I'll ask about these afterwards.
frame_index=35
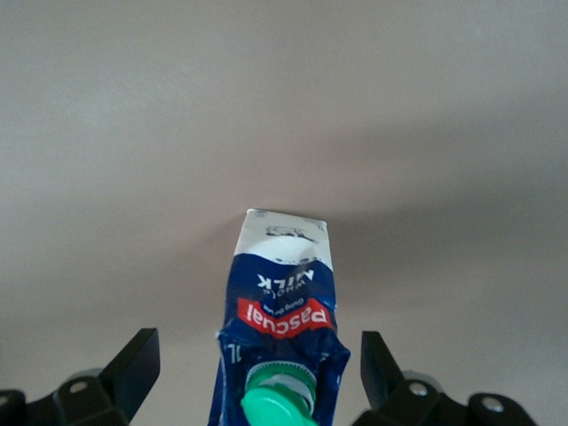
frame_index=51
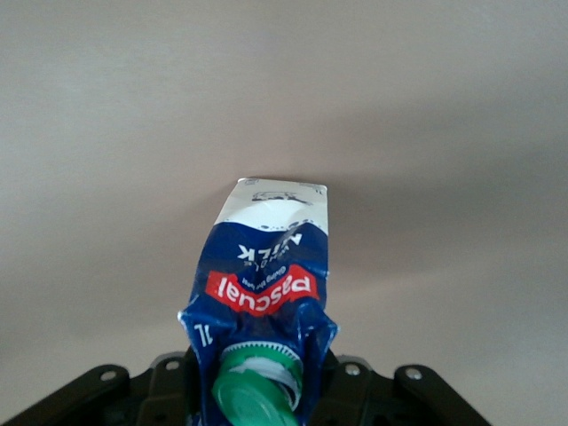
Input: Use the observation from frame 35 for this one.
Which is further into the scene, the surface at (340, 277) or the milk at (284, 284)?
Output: The surface at (340, 277)
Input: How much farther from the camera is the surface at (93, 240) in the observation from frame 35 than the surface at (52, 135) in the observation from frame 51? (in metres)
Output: 0.044 meters
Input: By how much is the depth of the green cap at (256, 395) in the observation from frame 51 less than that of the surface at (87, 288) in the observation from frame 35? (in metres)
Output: 0.238 meters
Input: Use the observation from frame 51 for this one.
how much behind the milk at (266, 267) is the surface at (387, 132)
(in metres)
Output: 0.130 meters
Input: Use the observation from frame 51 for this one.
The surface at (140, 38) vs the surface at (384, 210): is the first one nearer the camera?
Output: Yep
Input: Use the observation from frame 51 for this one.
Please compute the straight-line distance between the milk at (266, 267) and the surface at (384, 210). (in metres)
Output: 0.185 meters
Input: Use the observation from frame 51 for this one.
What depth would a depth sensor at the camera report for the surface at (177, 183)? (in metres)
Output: 0.305 meters
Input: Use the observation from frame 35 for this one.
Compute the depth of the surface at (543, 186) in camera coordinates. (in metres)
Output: 0.311 meters
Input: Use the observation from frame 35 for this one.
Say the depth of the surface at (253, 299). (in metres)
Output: 0.181 meters
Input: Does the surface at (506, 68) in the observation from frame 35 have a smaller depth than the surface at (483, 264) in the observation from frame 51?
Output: Yep
